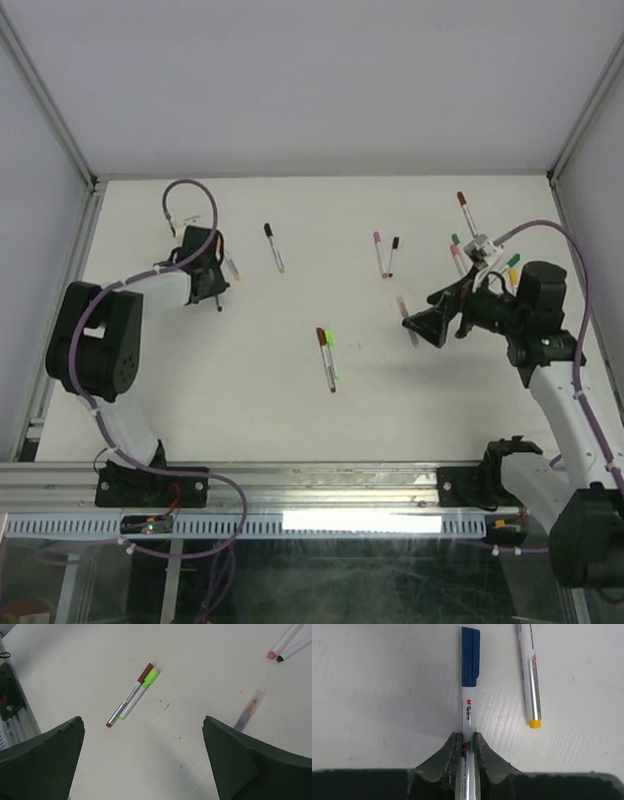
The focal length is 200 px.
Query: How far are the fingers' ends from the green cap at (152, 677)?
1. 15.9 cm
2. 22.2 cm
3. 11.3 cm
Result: 2
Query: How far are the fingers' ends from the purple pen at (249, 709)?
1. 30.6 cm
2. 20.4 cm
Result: 2
